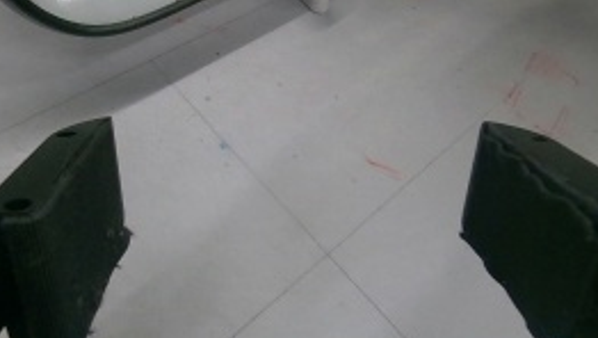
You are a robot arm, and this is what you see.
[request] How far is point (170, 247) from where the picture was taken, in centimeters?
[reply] About 14.3 centimeters
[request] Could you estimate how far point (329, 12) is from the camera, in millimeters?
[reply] About 216 millimeters
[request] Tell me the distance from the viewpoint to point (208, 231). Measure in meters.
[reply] About 0.150 meters
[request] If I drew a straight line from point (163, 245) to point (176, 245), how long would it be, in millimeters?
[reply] About 4 millimeters
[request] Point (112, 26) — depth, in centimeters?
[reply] About 14.5 centimeters
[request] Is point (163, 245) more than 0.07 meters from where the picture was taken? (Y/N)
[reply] Y
